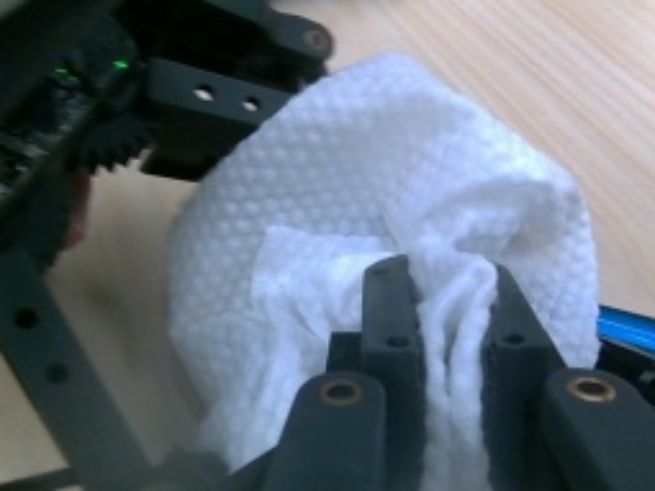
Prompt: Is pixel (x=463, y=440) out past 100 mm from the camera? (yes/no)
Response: no

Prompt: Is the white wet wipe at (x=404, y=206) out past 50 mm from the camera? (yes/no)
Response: yes

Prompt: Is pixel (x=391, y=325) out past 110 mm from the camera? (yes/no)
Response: no

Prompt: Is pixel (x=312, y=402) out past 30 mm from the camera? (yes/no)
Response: yes

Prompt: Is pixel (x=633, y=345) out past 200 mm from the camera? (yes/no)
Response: no

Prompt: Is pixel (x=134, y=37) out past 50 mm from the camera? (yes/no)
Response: yes

